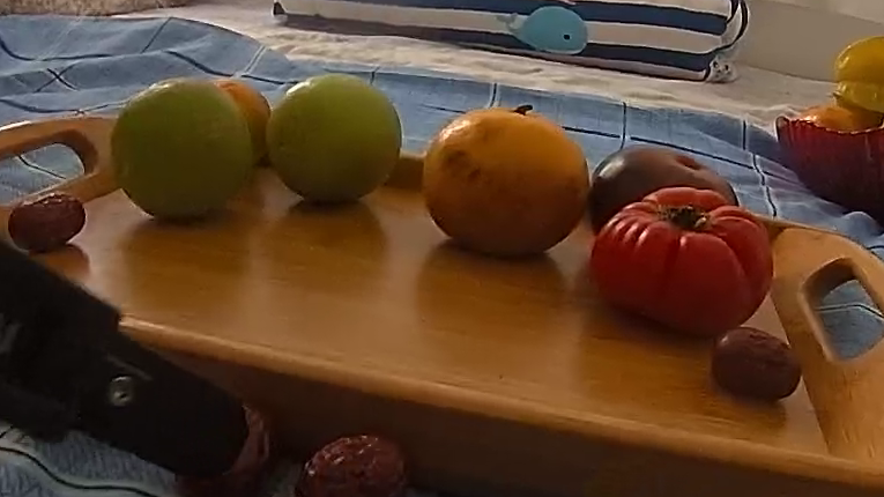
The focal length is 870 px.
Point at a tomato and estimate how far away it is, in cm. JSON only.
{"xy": [682, 259], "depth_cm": 27.0}
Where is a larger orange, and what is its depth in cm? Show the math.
Pixel: (502, 176)
Edges: (423, 182), (588, 182)
Apparent size = 588 - 423 = 165 px
Actual size ≈ 6.4 cm
Distance from the camera = focal length × actual size / apparent size = 870 × 6.4 / 165 = 33.7 cm
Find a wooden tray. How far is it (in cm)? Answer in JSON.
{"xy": [373, 280], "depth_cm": 30.5}
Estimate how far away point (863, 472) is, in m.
0.173
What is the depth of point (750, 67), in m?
1.520
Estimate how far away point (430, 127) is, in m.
0.608
